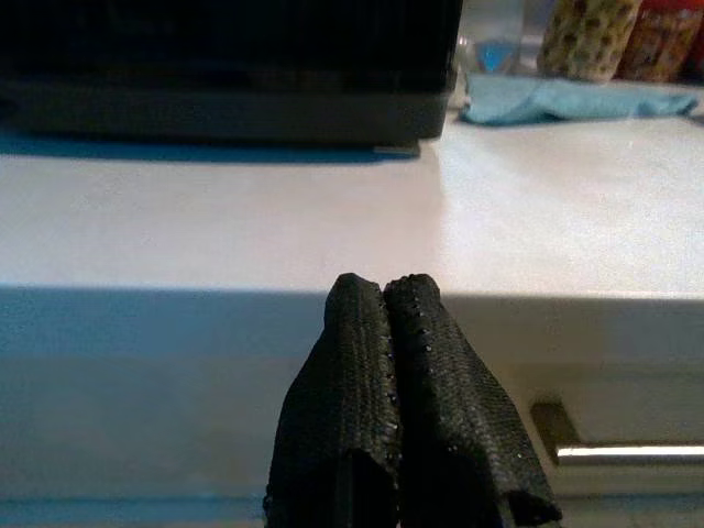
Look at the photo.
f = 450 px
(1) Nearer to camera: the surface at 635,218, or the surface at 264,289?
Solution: the surface at 264,289
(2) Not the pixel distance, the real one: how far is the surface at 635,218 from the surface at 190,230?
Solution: ~21.1 centimetres
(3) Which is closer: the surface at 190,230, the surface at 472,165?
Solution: the surface at 190,230
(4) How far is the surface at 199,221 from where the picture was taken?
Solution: ~18.8 centimetres
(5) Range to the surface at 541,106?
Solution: ~36.4 centimetres
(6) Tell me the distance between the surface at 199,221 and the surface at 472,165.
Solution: ~16.7 centimetres
